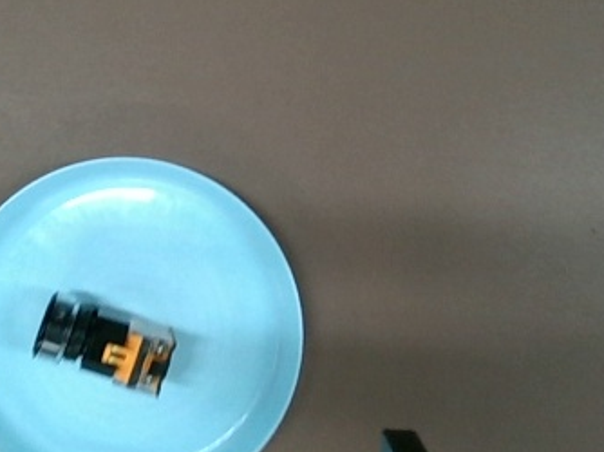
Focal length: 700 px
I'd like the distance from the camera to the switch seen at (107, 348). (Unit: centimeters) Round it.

Roughly 34 centimeters.

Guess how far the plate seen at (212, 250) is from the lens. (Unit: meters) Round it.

0.37 meters or so.

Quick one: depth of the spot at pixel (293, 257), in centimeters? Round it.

38 centimeters from the camera.

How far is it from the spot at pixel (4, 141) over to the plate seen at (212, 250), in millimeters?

approx 128 millimeters

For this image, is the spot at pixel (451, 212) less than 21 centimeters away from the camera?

No.

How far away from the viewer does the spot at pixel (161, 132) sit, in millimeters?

The spot at pixel (161, 132) sits about 373 millimeters away.

